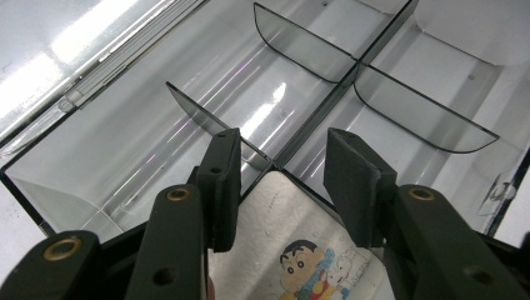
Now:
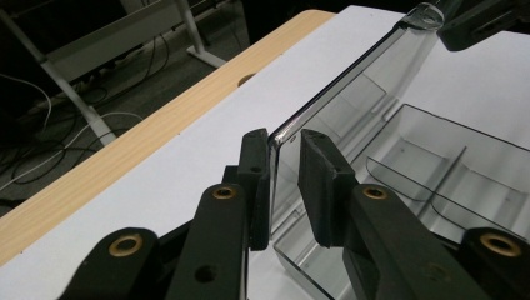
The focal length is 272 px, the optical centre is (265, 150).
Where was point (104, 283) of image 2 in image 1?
on the gripper
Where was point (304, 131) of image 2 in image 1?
moved
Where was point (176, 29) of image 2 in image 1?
out of view
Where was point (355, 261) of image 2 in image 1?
on the gripper
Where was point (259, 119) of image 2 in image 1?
out of view
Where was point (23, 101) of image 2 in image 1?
out of view
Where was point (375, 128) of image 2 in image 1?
out of view
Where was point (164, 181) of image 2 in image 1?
out of view
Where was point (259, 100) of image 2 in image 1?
out of view
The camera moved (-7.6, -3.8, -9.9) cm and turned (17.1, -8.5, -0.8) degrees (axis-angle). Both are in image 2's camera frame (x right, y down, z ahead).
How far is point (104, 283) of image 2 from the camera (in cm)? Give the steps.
Same point in image 1: it moves with the camera, so can't triangulate
Estimated depth ≈ 5.0 cm
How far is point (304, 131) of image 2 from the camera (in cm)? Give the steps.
Same point in image 1: it moved, so can't triangulate
Estimated depth ≈ 11.2 cm
